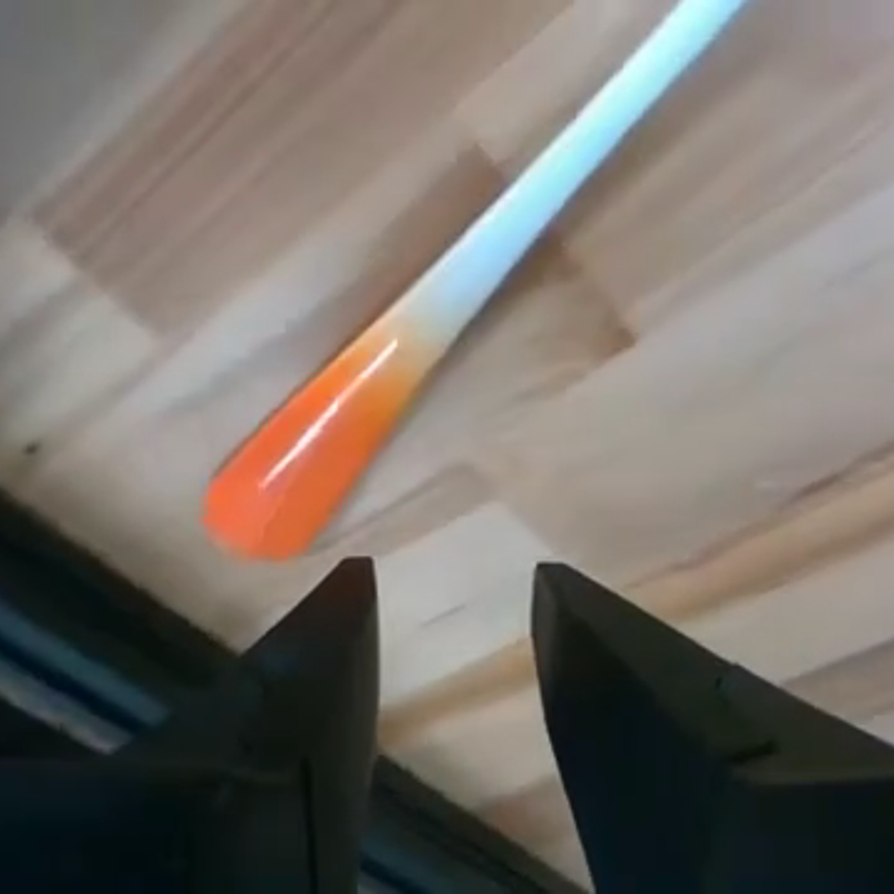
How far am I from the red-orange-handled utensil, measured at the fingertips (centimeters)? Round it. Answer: 4
